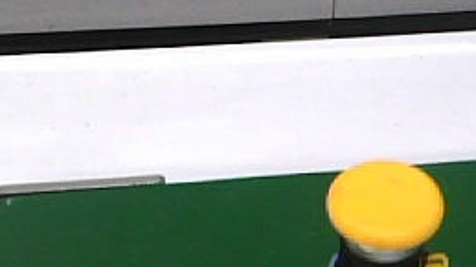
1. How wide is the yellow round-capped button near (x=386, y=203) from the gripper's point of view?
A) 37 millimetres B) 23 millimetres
A
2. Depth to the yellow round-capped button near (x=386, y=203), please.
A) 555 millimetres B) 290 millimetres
B
